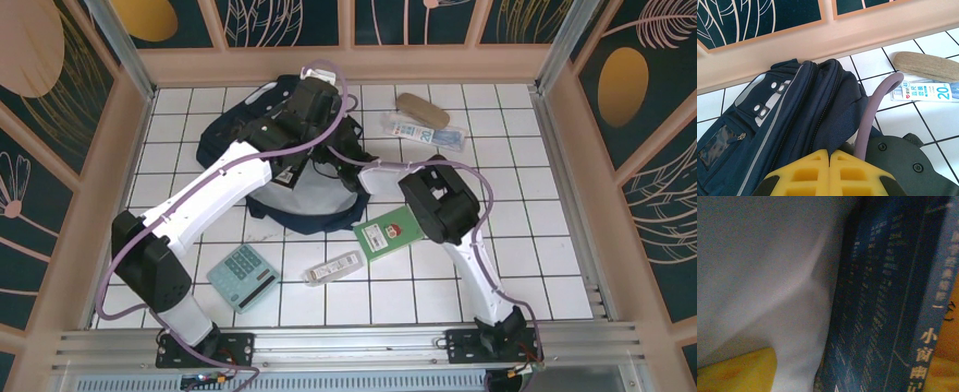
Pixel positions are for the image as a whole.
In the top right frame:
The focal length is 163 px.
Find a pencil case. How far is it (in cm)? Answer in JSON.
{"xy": [928, 67], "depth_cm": 38.7}
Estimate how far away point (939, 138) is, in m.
0.340
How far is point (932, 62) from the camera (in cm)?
39.1
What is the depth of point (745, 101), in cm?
37.1
